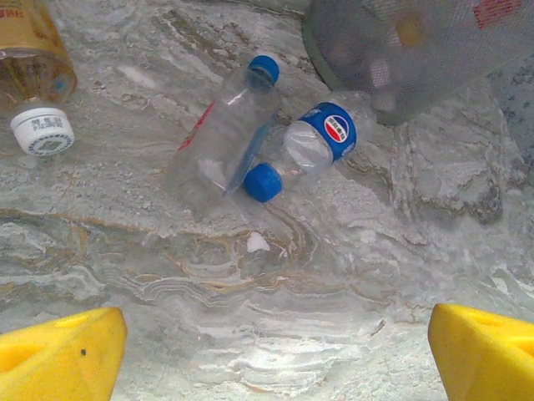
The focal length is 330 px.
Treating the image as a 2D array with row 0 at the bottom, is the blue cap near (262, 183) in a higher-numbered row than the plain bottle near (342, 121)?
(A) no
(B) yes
A
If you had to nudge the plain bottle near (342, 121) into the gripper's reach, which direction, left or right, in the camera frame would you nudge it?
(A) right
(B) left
B
